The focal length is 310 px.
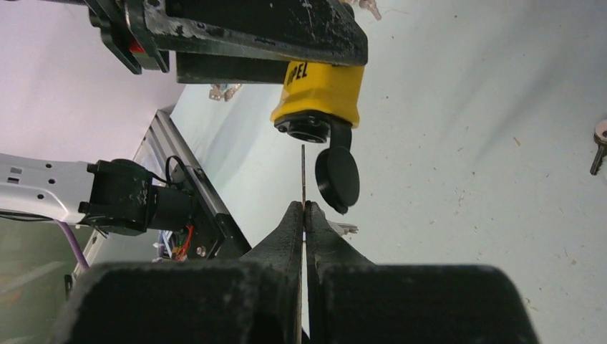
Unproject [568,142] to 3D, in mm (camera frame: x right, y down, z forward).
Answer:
(172, -20, 199)

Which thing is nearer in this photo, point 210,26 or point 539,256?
point 210,26

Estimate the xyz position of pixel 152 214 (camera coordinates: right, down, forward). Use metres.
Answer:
(-0.206, 0.055, 0.412)

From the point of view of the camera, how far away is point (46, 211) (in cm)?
33.5

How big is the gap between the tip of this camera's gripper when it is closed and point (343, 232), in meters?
0.152

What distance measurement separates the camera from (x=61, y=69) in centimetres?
54.5

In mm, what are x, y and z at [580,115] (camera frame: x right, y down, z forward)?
(179, -37, 198)

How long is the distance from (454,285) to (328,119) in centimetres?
10.0

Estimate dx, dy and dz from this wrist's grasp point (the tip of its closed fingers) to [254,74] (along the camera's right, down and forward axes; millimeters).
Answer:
(-26, -69, 11)

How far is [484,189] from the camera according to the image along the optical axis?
225 mm

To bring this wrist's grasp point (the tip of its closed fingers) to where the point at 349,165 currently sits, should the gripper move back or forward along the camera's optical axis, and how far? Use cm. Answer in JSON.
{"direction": "back", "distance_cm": 3.5}

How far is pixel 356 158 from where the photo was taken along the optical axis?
305 mm

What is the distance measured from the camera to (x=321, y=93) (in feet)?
0.411

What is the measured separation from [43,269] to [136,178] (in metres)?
2.421

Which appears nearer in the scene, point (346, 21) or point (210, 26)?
point (210, 26)

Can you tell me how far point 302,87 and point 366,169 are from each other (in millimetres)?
176

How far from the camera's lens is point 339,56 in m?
0.121

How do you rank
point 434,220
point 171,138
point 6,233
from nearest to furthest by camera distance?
1. point 434,220
2. point 171,138
3. point 6,233

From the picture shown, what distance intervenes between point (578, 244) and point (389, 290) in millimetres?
220

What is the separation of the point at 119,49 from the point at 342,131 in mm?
86

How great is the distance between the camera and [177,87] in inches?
26.30

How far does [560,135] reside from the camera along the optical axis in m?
0.203

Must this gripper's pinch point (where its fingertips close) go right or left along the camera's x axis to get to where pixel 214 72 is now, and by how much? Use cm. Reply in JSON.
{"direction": "left", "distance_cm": 4.6}

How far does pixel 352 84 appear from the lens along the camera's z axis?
130 mm

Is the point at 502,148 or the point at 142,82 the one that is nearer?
the point at 502,148

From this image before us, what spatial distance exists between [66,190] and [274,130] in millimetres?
244

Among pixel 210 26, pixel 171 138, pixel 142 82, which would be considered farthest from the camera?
pixel 142 82
